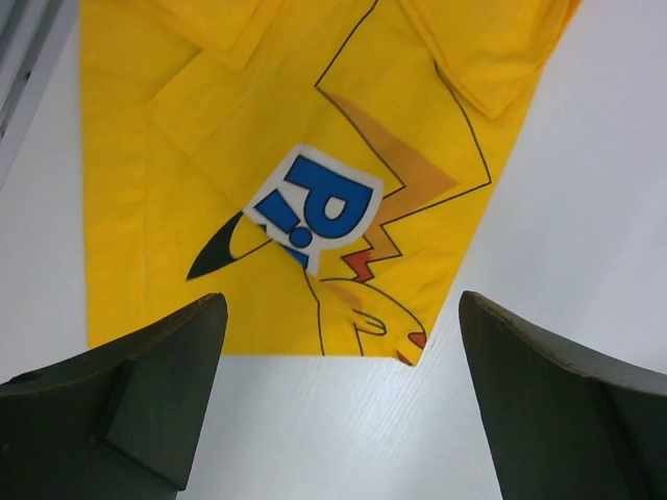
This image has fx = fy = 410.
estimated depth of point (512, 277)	13.8 inches
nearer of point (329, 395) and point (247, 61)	point (247, 61)
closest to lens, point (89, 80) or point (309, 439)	point (89, 80)
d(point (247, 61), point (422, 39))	5.2 inches
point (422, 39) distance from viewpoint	11.9 inches
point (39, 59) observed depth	11.3 inches
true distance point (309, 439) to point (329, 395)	1.7 inches
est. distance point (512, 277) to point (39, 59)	15.8 inches
